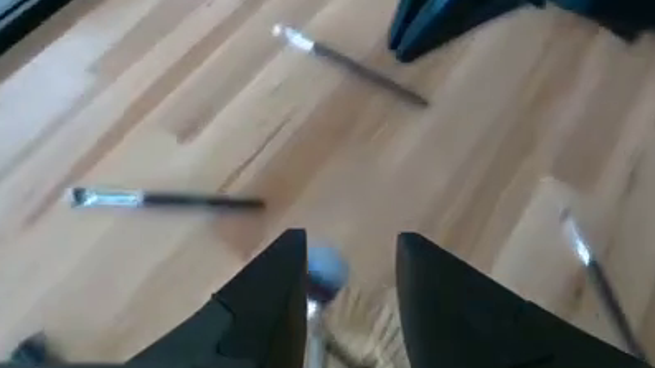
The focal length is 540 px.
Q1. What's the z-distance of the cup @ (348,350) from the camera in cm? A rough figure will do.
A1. 32cm.

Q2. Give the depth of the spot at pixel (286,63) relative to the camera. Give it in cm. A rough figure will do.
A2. 42cm.

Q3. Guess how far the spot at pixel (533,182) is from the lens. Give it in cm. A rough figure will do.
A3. 38cm.

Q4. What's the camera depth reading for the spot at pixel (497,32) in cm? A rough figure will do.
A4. 44cm.

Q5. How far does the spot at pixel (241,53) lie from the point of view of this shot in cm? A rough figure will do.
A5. 43cm.

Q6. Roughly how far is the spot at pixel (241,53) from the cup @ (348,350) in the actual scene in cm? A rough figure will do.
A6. 24cm.

